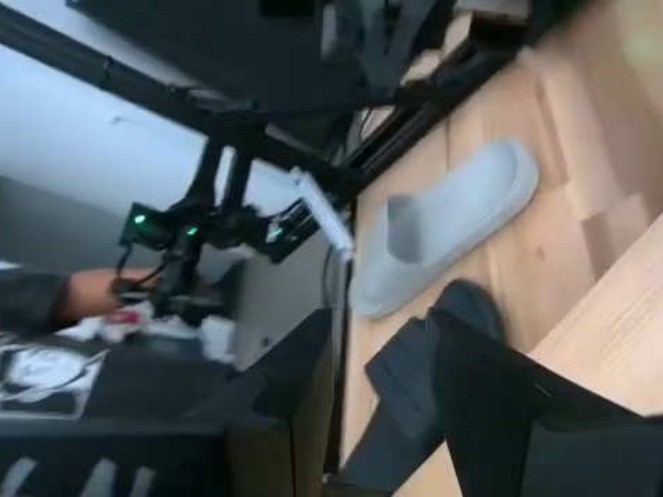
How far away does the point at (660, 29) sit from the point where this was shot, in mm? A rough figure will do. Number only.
325
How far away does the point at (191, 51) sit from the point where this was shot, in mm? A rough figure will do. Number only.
2954
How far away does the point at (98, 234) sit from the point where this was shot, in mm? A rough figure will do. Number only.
3782
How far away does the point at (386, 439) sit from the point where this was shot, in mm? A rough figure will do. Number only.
381
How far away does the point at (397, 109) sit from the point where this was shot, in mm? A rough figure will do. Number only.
624
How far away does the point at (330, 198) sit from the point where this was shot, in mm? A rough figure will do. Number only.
689
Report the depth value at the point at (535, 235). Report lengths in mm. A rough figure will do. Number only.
363
